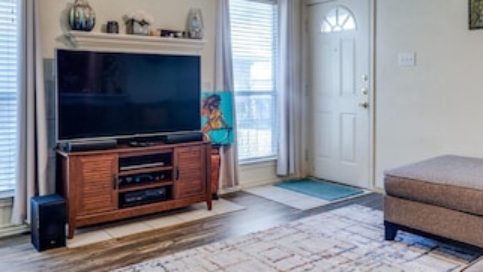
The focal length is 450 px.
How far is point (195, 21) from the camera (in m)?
4.383
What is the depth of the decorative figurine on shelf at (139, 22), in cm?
400.0
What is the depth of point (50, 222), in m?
3.127
